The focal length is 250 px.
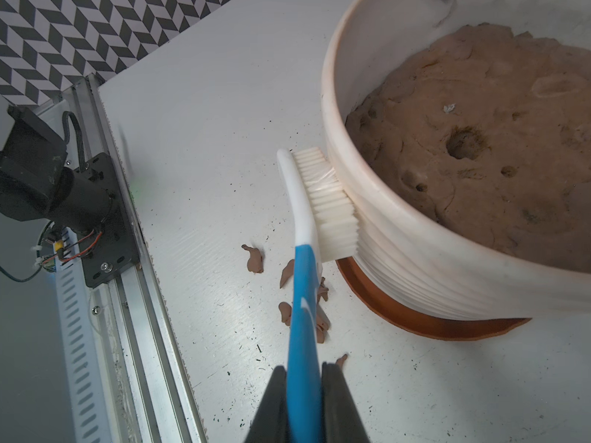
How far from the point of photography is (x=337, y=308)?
24.8 cm

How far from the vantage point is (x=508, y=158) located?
143mm

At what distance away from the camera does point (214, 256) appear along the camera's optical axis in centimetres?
28.7

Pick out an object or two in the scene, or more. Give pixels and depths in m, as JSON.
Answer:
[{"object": "brush", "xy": [328, 199], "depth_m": 0.121}]

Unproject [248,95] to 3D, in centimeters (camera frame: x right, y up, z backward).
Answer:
(-7.0, 17.3, -36.7)

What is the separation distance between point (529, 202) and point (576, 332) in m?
0.171

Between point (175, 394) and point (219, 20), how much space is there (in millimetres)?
536

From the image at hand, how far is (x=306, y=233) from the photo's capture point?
0.107 m

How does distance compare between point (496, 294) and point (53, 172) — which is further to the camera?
point (53, 172)

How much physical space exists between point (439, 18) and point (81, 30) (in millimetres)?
543

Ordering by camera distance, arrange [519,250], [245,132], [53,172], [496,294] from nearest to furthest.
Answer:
[496,294] → [519,250] → [53,172] → [245,132]

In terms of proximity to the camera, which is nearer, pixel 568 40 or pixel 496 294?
pixel 496 294

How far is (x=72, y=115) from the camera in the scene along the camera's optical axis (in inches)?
16.27

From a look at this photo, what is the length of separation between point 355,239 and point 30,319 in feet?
1.357

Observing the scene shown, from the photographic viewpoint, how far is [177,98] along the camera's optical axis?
39.0 centimetres

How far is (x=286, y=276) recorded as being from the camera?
265 millimetres

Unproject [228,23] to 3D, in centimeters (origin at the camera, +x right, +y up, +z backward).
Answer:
(-11.9, 32.2, -43.6)

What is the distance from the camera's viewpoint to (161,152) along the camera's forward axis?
35.5 centimetres
